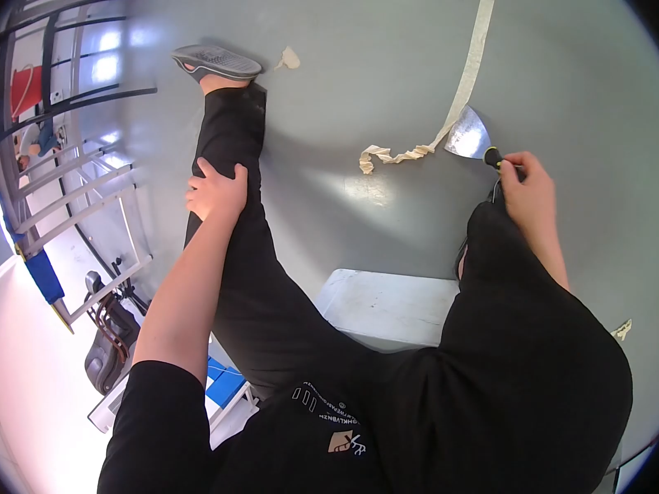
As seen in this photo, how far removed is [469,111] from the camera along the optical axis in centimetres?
34.1

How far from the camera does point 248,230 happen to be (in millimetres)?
466

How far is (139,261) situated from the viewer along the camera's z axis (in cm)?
116.1

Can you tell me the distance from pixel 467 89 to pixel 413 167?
191mm

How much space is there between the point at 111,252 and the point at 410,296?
2.78 meters

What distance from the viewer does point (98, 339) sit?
1.42 metres

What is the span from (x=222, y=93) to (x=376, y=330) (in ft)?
1.96

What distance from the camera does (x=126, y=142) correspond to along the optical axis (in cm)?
90.7

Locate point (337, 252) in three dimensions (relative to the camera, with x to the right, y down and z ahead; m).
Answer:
(0.019, 0.013, 0.637)

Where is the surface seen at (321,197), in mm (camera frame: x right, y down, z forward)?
(-19, -113, 577)

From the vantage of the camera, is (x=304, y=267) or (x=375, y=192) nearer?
(x=375, y=192)

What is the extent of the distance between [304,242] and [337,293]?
17.0 cm

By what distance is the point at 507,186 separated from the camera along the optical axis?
0.27 metres

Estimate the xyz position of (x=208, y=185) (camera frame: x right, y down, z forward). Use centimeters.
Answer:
(-22.8, -11.7, 43.2)

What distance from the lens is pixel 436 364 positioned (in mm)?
373

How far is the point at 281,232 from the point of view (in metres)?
0.68

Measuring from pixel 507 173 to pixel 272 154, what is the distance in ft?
1.63

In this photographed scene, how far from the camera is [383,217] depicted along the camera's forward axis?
53.3cm

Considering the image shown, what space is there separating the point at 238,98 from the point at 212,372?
5.838ft
